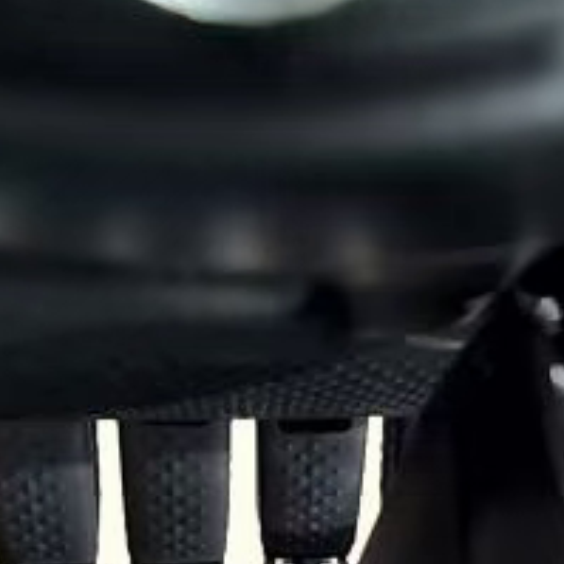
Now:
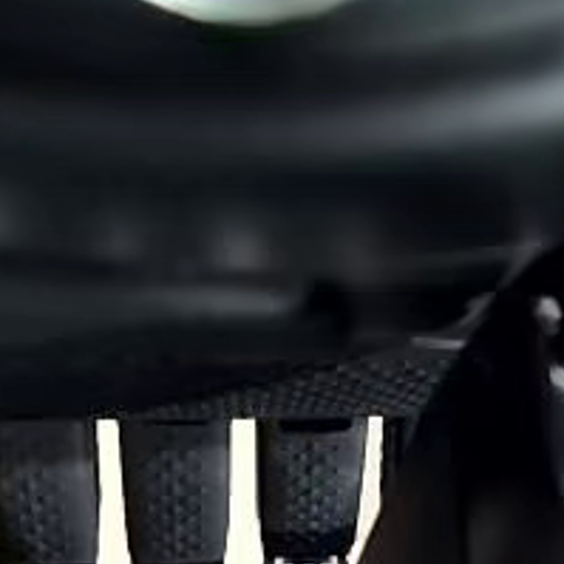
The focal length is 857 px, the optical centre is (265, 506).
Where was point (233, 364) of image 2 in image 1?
on the gripper
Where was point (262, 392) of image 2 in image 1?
on the gripper
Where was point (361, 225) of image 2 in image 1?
on the gripper
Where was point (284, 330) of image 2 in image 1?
on the gripper
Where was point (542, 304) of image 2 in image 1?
on the gripper
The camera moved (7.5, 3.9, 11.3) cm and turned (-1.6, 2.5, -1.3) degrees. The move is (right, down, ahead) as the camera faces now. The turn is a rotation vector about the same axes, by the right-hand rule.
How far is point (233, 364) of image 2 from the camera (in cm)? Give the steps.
Match in image 1: it moves with the camera, so can't triangulate
Estimated depth ~ 8.4 cm
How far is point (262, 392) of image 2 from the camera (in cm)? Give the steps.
Match in image 1: it moves with the camera, so can't triangulate
Estimated depth ~ 9.8 cm
